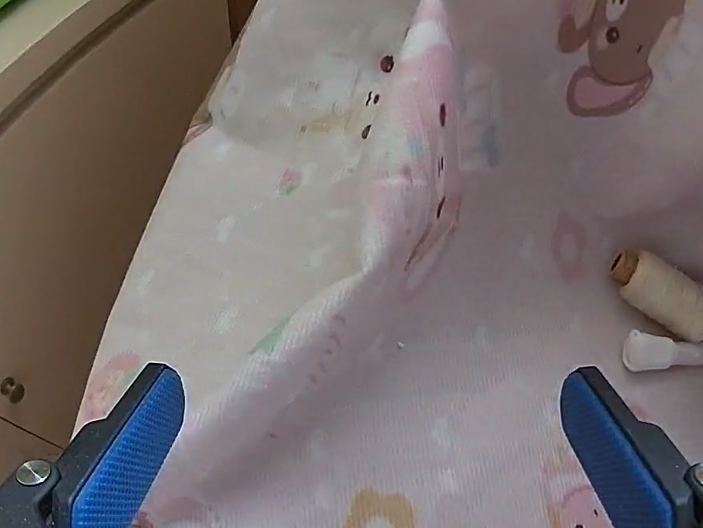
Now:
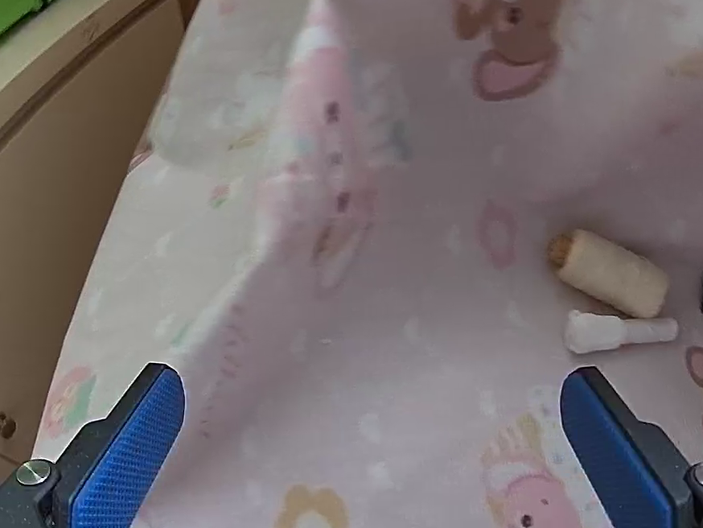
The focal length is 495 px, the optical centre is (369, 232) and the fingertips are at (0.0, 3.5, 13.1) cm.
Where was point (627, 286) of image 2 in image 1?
[684, 310]
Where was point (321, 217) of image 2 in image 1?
[424, 223]
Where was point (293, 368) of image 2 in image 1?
[369, 371]
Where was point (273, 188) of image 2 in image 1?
[385, 191]
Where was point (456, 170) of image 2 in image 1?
[537, 180]
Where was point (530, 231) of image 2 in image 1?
[598, 246]
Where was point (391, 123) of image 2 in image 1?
[485, 128]
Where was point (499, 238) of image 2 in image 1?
[569, 251]
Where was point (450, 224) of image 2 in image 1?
[526, 234]
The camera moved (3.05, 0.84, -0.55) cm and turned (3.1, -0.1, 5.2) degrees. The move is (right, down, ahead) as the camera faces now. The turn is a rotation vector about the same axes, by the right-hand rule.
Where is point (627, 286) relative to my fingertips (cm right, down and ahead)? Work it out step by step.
In image 1: (684, 310)
Lens distortion: too large to triangulate
Depth: about 17.8 cm
Right of the camera: about 10.3 cm
Down from the camera: about 2.2 cm
From the fingertips = (right, down, depth) - fingertips = (10.3, 2.2, 17.8) - (0.0, 3.5, 13.1) = (10.3, -1.3, 4.7) cm
Between the fingers? no
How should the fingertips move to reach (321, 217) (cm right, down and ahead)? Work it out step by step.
In image 1: (424, 223)
Lens distortion: small
Corrected for the turn = (424, 223) rotated by (-3.1, 0.1, -5.2) degrees = (425, 245)
Shift in x = 425 - 321 = 104 px
Pixels from centre = 425 - 369 = 56 px
Depth = (focal length * move right - pixels from centre * move ahead) / shift = (495 * 3.05 - 56 * (-0.55)) / 104 = (1509.75 - (-30.8)) / 104 = 1540.55 / 104 = 14.8 cm
Right of the camera = (x - centre x) * depth / focal length = (321 - 369) * 14.8 / 495 = -1.4 cm
Down from the camera = (y - centre y) * depth / focal length = (217 - 232) * 14.8 / 495 = -0.4 cm
From the fingertips = (right, down, depth) - fingertips = (-1.4, -0.4, 14.8) - (0.0, 3.5, 13.1) = (-1.4, -3.9, 1.7) cm
Between the fingers? no
